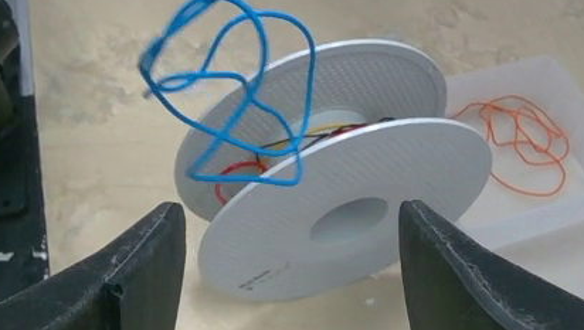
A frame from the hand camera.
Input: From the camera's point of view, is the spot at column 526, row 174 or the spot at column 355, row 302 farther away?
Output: spot at column 526, row 174
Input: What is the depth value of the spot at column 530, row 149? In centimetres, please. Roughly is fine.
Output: 57
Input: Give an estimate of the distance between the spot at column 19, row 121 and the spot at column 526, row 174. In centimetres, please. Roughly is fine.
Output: 45
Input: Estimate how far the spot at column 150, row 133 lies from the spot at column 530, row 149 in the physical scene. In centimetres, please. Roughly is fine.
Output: 35
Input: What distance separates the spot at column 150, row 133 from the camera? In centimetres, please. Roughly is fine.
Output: 56
